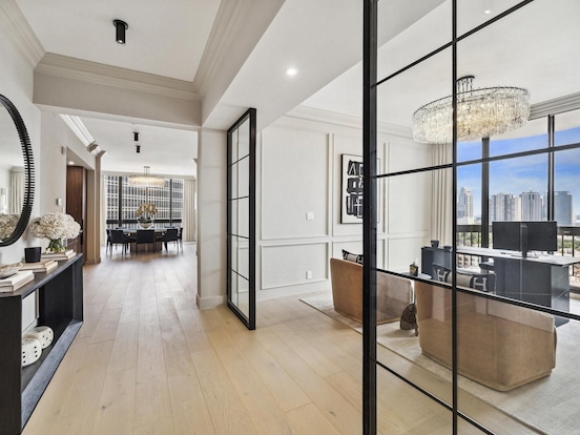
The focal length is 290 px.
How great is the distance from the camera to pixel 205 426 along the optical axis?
1676mm

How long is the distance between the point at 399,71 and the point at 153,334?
309cm

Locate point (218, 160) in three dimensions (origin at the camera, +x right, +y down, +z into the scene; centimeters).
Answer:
(-97, -76, 382)

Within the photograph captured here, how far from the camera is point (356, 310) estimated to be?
3339 millimetres

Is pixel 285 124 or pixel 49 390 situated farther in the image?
pixel 285 124

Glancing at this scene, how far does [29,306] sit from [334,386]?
298 centimetres

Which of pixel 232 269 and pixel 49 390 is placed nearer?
pixel 49 390

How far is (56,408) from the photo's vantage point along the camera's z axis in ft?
5.84

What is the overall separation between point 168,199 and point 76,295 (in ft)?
29.8

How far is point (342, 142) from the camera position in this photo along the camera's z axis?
188 inches

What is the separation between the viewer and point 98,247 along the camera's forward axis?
22.0ft

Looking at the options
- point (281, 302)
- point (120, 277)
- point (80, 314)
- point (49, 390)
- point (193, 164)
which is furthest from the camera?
point (193, 164)

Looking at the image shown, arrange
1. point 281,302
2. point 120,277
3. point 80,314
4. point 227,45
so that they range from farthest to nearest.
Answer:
1. point 120,277
2. point 281,302
3. point 80,314
4. point 227,45

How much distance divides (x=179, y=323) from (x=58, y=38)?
9.92 feet

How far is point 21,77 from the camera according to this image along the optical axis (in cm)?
257

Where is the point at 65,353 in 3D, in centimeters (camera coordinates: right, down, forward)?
(-196, 119, 243)

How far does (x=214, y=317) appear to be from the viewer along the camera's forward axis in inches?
133

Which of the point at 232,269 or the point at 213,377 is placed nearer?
the point at 213,377

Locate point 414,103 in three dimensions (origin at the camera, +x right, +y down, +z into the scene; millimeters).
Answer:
(504, -462, 1193)

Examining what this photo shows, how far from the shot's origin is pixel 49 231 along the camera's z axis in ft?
8.85

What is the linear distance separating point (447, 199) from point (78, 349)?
315 cm

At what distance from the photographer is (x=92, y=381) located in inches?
81.4

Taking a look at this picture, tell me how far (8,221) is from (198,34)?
227 centimetres
